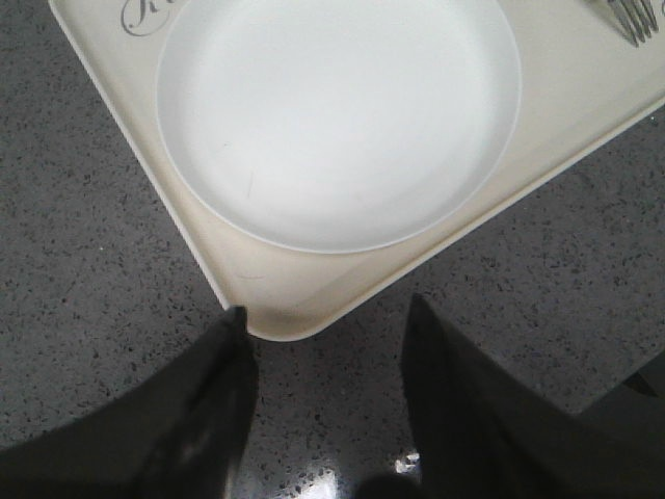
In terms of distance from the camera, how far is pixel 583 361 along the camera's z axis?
23.2cm

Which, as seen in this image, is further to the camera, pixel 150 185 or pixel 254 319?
pixel 150 185

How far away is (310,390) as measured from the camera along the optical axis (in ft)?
0.779

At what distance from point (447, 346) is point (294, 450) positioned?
0.158 metres

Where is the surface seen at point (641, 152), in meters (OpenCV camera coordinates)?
(0.155, -0.037, 0.258)

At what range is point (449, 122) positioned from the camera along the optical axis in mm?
268

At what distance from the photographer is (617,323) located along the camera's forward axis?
236mm

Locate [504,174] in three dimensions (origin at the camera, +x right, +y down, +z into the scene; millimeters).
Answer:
(87, -27, 259)

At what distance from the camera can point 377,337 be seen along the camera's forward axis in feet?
0.794

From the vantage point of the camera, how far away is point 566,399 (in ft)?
0.749

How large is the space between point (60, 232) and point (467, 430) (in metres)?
0.249

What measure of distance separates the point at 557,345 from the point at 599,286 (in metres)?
0.035

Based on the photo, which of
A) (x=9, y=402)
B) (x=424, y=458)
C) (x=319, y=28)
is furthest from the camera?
(x=319, y=28)

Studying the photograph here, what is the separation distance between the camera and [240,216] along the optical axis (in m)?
0.255

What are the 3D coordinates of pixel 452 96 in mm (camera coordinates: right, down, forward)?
(63, -69, 272)

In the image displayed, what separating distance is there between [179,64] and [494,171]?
0.566 ft

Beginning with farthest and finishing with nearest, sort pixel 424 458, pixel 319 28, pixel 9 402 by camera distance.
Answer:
1. pixel 319 28
2. pixel 9 402
3. pixel 424 458

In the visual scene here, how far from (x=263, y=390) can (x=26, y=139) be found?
7.54 inches

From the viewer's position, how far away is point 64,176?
0.278 metres

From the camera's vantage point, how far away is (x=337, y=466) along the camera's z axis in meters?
0.228

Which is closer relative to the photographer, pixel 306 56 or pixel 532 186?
pixel 532 186

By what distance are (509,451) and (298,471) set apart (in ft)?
0.595
